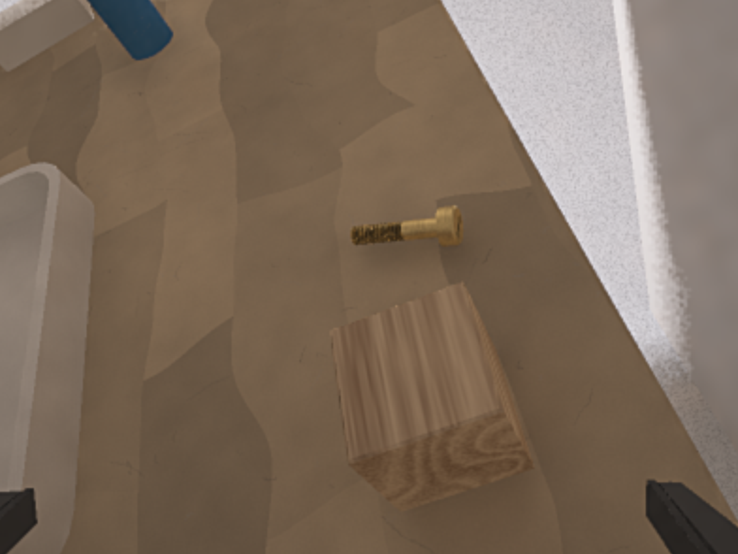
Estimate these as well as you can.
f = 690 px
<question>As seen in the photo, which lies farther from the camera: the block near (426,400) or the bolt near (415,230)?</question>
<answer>The bolt.</answer>
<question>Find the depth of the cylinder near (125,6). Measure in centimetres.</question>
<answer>Around 42.0 centimetres.</answer>
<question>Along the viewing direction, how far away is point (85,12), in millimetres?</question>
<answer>Around 506 millimetres.</answer>
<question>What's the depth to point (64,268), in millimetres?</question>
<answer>Around 322 millimetres.</answer>
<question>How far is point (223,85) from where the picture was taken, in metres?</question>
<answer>Around 0.395 metres.</answer>
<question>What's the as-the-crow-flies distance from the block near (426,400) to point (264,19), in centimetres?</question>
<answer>Around 31.4 centimetres.</answer>
